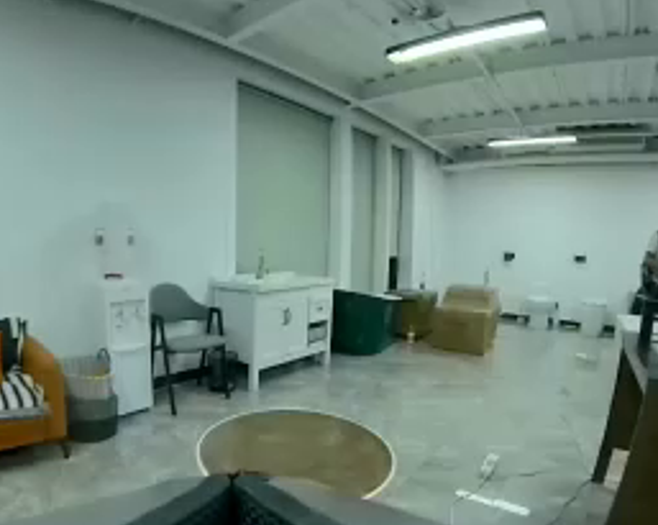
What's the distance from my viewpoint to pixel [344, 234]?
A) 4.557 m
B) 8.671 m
A
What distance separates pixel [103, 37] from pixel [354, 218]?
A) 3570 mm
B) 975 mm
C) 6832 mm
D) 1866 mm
A
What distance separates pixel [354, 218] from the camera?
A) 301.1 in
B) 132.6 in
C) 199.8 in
C
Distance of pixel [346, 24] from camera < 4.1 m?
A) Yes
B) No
A
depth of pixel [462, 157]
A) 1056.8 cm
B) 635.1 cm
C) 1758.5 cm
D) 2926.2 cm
B
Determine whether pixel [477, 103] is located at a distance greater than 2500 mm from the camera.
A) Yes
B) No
A
